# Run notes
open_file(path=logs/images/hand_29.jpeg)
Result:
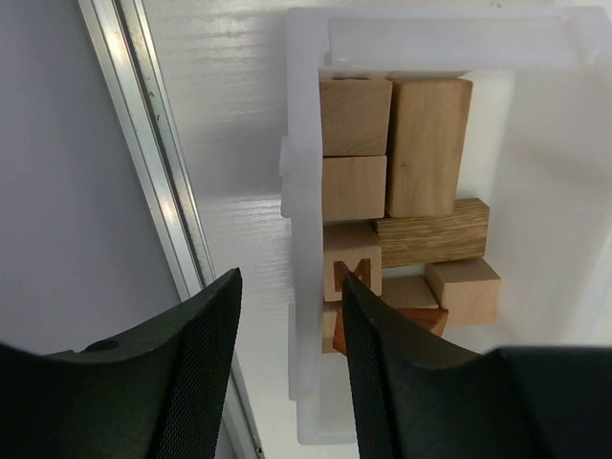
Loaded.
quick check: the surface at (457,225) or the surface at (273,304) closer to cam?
the surface at (457,225)

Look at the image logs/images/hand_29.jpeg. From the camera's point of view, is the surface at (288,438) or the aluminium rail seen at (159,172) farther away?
the surface at (288,438)

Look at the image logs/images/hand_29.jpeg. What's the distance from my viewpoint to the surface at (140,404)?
61 mm

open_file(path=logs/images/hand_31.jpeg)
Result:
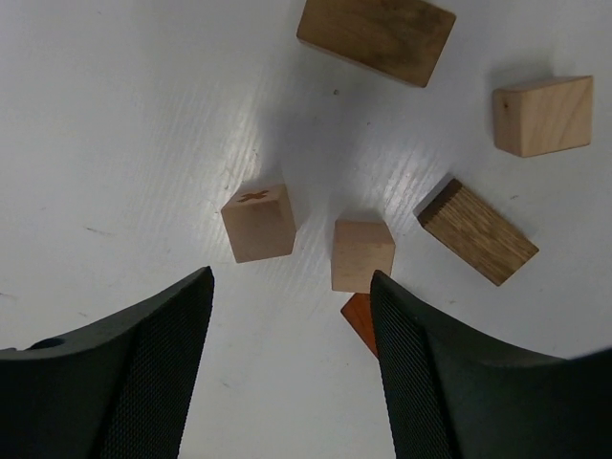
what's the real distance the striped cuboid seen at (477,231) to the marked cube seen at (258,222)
115 mm

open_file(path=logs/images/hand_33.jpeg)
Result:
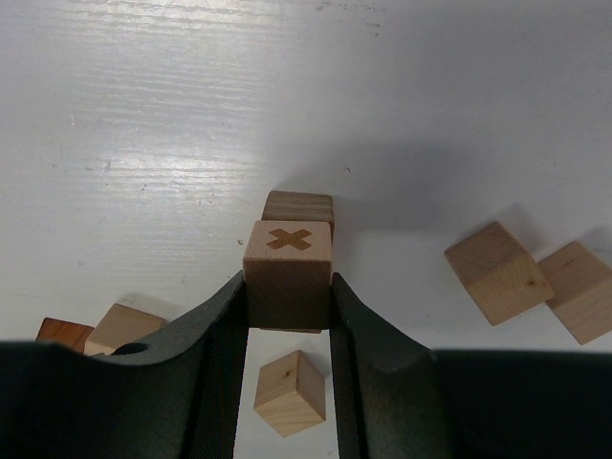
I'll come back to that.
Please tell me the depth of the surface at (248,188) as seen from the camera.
176 mm

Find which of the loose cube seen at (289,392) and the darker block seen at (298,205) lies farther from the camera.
the loose cube

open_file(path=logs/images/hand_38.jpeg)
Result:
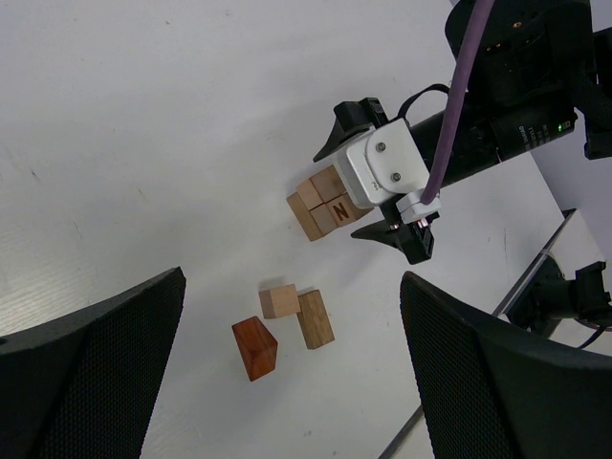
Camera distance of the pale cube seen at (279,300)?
378 mm

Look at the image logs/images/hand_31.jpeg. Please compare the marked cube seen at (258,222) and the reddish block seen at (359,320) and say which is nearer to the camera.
the marked cube

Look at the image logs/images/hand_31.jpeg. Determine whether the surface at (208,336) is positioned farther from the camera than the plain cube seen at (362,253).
yes

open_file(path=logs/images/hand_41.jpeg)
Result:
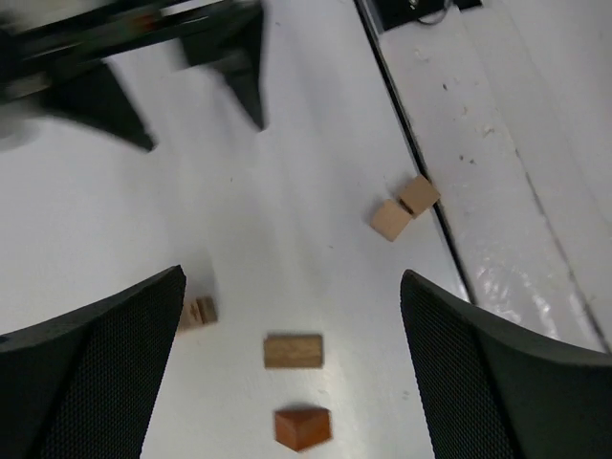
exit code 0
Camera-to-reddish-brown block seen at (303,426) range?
362 mm

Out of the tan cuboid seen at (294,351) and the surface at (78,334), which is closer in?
the surface at (78,334)

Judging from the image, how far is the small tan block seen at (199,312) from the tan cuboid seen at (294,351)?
105 mm

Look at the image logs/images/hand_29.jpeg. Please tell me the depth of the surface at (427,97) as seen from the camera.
152 mm

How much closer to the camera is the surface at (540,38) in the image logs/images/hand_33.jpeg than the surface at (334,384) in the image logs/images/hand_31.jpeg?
117 mm

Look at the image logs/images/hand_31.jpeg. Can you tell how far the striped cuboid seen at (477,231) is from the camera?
198 mm

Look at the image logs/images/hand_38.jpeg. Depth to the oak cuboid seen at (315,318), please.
410 mm

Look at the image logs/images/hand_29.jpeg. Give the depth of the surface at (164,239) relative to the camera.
228 mm

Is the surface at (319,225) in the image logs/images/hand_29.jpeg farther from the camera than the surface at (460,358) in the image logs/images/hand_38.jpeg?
yes

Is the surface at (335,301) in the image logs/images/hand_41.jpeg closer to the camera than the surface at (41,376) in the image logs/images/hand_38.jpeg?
no

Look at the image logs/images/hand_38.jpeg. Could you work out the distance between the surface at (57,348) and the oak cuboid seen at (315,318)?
348 mm

